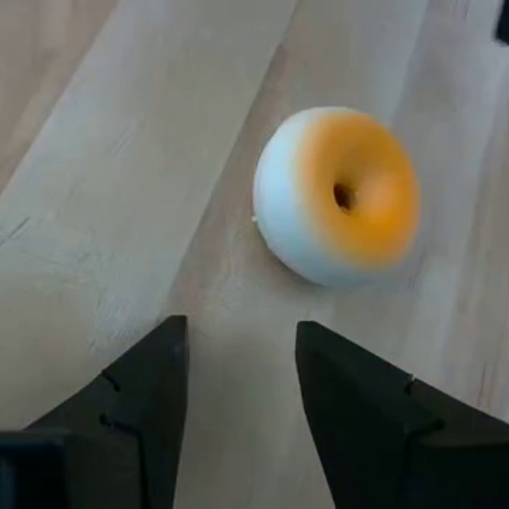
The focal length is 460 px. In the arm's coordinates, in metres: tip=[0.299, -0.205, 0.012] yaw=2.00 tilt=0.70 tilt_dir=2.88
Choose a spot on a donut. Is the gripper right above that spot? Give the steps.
Donut: at (341, 198)
Where the gripper would land: (236, 339)
Offset right in the picture ≈ 0.026 m
Offset up in the picture ≈ 0.037 m
Picture right, in the arm's axes = (cos(yaw), sin(yaw)) = (cos(2.00), sin(2.00)) = (-0.416, 0.909)
Picture up, in the arm's axes = (-sin(yaw), cos(yaw)) = (-0.909, -0.416)
Move = offset right × picture right + offset up × picture up = 0.026 × (-0.416, 0.909) + 0.037 × (-0.909, -0.416) = (-0.044, 0.008) m
Goal = tip + move = (0.299, -0.205) + (-0.044, 0.008) = (0.255, -0.197) m
Distance to move = √((-0.044)² + 0.008²) = 0.045 m
Lined up (within 0.02 m)? 0.045 ≥ 0.02, so no
